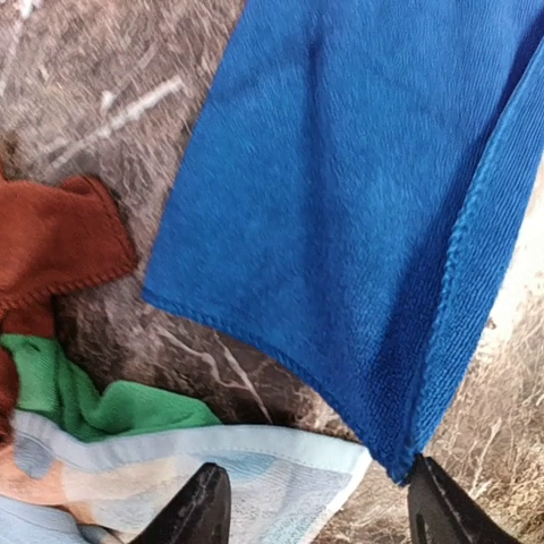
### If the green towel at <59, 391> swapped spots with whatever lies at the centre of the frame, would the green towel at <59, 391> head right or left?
right

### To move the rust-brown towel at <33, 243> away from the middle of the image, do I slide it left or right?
left

